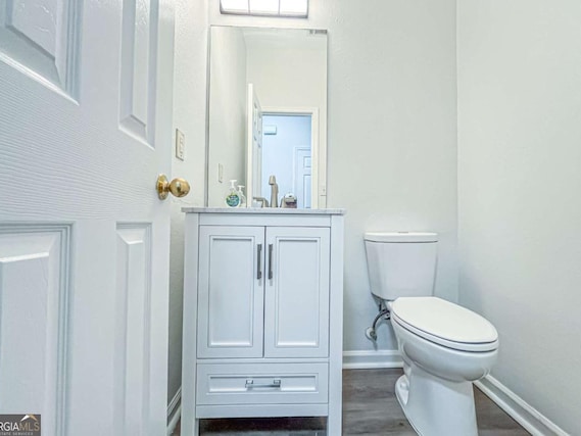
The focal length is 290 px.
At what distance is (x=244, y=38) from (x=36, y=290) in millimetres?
1733

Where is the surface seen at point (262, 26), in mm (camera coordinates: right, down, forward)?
(-156, -1114, 1706)

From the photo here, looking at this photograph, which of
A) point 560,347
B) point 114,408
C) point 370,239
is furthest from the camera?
point 370,239

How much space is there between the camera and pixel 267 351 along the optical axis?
3.66ft

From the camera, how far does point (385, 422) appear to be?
122 centimetres

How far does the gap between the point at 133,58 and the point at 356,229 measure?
139 cm

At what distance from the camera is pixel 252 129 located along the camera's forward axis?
165 centimetres

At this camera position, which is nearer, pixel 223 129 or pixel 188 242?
pixel 188 242

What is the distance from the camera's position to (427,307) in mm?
1245

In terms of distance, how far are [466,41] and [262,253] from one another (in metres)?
1.71

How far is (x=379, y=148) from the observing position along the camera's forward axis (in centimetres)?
173

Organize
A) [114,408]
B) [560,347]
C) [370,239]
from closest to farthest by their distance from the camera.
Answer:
1. [114,408]
2. [560,347]
3. [370,239]

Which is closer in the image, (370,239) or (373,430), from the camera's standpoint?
(373,430)

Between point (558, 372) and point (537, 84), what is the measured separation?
3.75ft

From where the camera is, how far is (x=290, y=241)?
1136mm

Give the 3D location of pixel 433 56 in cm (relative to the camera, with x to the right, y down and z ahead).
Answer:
(87, -97, 173)

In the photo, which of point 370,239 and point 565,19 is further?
point 370,239

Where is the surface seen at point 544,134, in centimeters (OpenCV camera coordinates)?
(103, -34, 114)

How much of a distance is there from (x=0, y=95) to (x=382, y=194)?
1.65 meters

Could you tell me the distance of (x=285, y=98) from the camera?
65.8 inches

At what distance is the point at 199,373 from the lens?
3.63ft

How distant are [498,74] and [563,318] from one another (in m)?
1.15

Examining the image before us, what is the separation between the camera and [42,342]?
366mm
